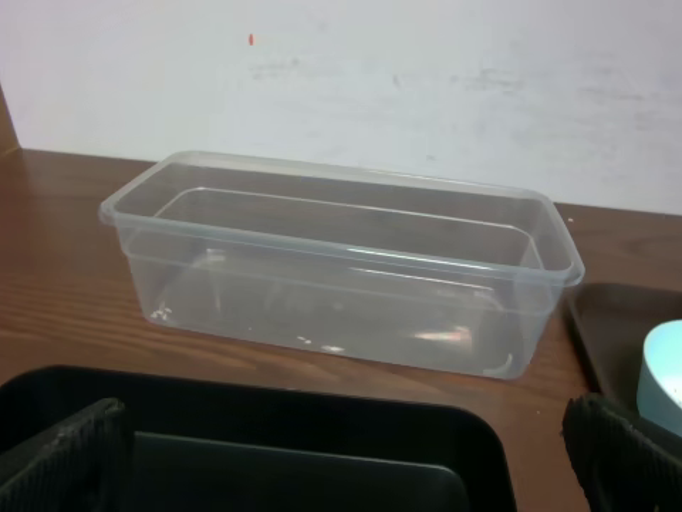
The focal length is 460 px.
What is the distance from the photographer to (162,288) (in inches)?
13.13

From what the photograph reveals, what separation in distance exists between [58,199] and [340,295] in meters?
0.411

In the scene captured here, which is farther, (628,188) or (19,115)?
(19,115)

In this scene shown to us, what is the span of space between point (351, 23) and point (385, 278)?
14.28 inches

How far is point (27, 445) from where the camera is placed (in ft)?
0.233

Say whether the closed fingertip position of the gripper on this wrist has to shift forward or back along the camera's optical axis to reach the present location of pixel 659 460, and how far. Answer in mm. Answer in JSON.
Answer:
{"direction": "back", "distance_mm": 27}

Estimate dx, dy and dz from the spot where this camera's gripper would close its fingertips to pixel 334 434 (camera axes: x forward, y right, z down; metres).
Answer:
(0.157, -0.004, 0.064)

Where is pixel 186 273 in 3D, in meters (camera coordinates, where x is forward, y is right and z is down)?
(0.319, -0.106, 0.012)

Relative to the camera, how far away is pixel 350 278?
0.293 meters

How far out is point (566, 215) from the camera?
563 millimetres

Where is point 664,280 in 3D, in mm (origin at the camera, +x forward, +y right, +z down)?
(448, 320, 25)

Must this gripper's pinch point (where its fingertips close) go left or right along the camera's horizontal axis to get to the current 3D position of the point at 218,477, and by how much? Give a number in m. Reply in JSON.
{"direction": "left", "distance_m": 0.067}

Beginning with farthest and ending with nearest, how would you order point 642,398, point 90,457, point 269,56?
1. point 269,56
2. point 642,398
3. point 90,457

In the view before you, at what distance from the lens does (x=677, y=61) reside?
494 mm

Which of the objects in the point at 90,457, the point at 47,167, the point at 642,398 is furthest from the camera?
the point at 47,167

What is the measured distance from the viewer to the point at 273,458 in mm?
259

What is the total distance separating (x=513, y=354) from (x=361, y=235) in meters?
0.166

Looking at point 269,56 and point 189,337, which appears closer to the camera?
point 189,337

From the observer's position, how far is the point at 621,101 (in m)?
0.521

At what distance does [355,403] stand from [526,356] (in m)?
0.139

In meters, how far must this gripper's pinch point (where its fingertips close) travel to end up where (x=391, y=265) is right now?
0.189

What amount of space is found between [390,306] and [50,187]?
18.96 inches

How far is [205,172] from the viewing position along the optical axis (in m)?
0.408

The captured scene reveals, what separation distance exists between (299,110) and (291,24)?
97 mm

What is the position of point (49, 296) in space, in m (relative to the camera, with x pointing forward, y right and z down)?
(0.384, -0.242, 0.034)

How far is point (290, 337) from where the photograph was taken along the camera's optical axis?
337 mm
